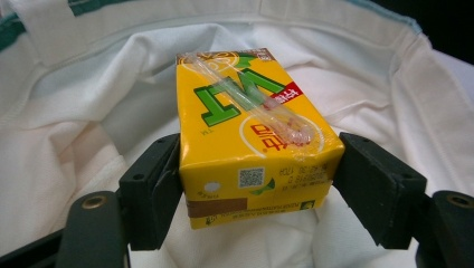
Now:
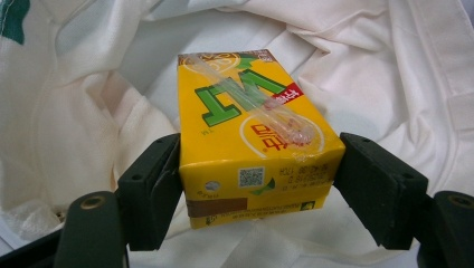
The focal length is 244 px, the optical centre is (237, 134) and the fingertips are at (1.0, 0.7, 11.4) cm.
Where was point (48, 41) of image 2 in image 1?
[25, 80]
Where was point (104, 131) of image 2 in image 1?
[53, 187]
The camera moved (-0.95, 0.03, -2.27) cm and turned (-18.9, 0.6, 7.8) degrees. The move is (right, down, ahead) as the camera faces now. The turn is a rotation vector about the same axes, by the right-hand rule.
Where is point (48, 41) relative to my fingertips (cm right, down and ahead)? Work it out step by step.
Match in image 1: (25, 80)
Lens distortion: small
With the camera's turn undone = (25, 80) rotated by (18.9, -0.6, -7.8) degrees = (-17, 20)
Disparity in x = -17 − 48 = -65 px
Pixels from centre = -17 − 237 = -254 px
Depth = (focal length × move right − pixels from centre × move ahead) / disparity = (244 × (-0.95) − (-254) × (-2.27)) / (-65) = (-231.8 − 576.58) / (-65) = -808.38 / (-65) = 12.4 cm
Right of the camera = (x − centre x) × depth / focal length = (48 − 237) × 12.4 / 244 = -9.6 cm
Down from the camera = (y − centre y) × depth / focal length = (41 − 134) × 12.4 / 244 = -4.7 cm
Offset = (right, down, depth) − fingertips = (-9.6, -4.7, 12.4) − (1.0, 0.7, 11.4) = (-10.6, -5.4, 1.0) cm
Between the fingers? no
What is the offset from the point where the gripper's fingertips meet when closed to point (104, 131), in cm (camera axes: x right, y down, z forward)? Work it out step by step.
Match in image 1: (53, 187)
Lens distortion: small
With the camera's turn undone = (53, 187) rotated by (18.9, -0.6, -7.8) degrees = (58, 130)
Disparity in x = 58 − 104 = -46 px
Pixels from centre = 58 − 237 = -179 px
Depth = (focal length × move right − pixels from centre × move ahead) / disparity = (244 × (-0.95) − (-179) × (-2.27)) / (-46) = (-231.8 − 406.33) / (-46) = -638.13 / (-46) = 13.9 cm
Right of the camera = (x − centre x) × depth / focal length = (104 − 237) × 13.9 / 244 = -7.6 cm
Down from the camera = (y − centre y) × depth / focal length = (131 − 134) × 13.9 / 244 = -0.2 cm
Offset = (right, down, depth) − fingertips = (-7.6, -0.2, 13.9) − (1.0, 0.7, 11.4) = (-8.6, -0.9, 2.5) cm
Between the fingers? no
